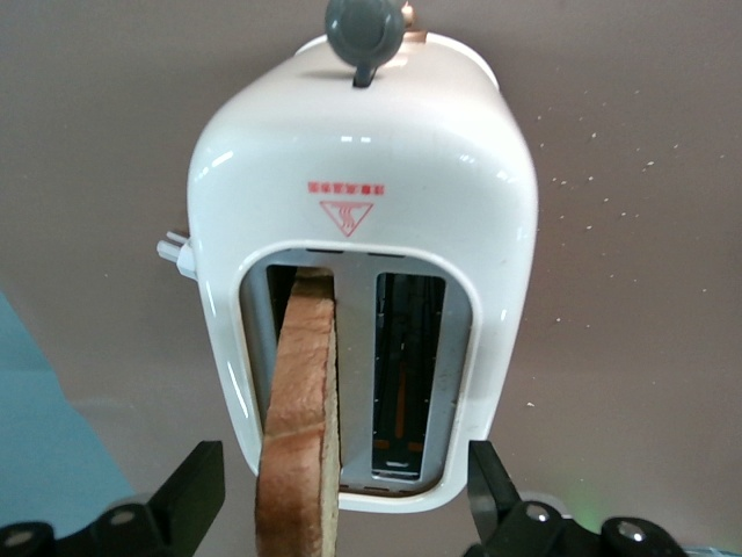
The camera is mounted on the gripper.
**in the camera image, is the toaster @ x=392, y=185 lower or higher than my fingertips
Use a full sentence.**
The toaster @ x=392, y=185 is higher in the camera image.

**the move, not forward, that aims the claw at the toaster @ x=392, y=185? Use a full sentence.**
In the plane perpendicular to the gripper's axis, the tool must move to align with the toaster by 16 mm right and 94 mm up.

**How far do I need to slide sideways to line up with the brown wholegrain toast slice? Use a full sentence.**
I need to move sideways to line up with the brown wholegrain toast slice, and the move is 12 mm left.

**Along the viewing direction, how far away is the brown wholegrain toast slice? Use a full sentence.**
From the lens, the brown wholegrain toast slice is about 131 mm away.

